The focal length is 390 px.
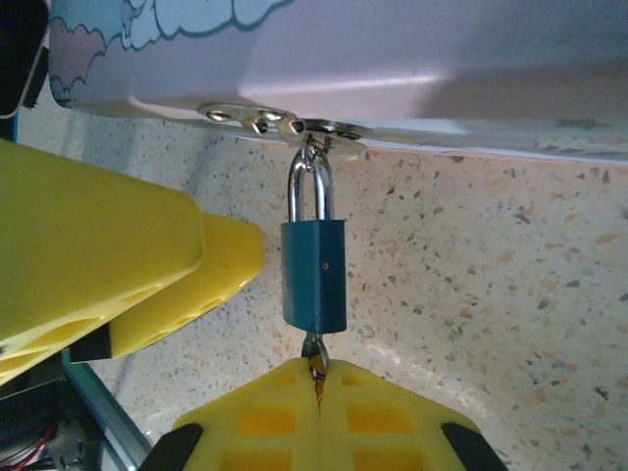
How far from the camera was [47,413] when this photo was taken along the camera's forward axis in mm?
327

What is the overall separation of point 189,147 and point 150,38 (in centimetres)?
13.9

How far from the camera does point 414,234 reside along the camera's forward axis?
118 millimetres

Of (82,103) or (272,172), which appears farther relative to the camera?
(272,172)

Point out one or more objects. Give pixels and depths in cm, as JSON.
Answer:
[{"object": "padlock", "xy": [314, 276], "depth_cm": 8.3}]

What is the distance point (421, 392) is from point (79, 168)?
10.6 centimetres

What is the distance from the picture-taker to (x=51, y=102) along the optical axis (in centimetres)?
37.9

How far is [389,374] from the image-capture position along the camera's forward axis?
0.406ft

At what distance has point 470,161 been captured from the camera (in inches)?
4.19

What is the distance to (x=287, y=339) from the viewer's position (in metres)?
0.155

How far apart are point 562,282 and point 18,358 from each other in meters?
0.118

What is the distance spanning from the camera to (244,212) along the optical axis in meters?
0.172

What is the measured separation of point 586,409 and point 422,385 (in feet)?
0.136

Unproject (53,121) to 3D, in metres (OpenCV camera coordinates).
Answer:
(-0.257, -0.116, 0.373)

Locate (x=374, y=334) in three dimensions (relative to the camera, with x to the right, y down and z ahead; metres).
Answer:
(0.020, 0.031, 0.127)

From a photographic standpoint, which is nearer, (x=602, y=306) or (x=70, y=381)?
(x=602, y=306)

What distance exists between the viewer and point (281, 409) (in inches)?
2.80

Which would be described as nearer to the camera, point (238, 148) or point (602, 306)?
point (602, 306)
